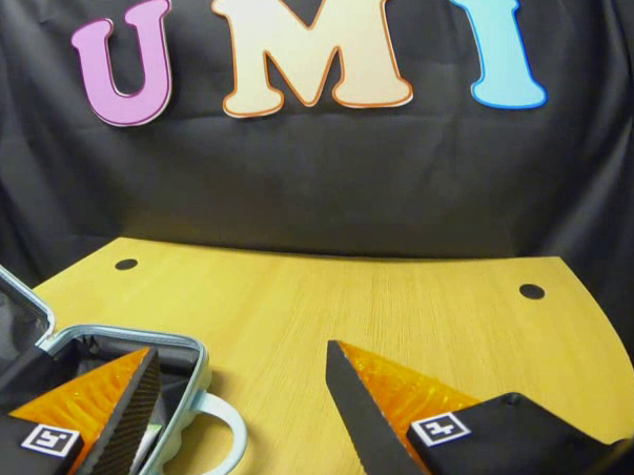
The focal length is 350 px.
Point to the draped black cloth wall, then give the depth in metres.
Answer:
[301,166], 0.650 metres

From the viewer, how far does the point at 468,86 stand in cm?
55.7

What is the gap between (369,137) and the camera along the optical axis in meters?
0.61

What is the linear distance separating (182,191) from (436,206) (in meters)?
0.55

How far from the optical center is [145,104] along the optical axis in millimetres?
598

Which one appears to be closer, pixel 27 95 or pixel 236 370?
pixel 236 370

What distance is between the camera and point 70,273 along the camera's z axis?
613mm

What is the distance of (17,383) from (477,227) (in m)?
0.84

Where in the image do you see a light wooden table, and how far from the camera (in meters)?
(384, 315), 0.541 meters

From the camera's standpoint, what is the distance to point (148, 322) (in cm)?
50.0

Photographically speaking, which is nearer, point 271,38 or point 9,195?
point 271,38

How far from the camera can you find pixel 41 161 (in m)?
0.68

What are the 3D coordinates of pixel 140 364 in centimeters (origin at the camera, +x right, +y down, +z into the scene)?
(-7.3, 6.6, 12.3)

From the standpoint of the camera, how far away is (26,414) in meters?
0.06

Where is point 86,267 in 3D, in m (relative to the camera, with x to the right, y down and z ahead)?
(-0.526, 0.093, 0.647)

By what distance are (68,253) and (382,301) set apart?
0.87 meters

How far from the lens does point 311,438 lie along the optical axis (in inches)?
12.60

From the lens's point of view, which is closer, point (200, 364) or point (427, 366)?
point (200, 364)

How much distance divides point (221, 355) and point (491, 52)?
793 mm
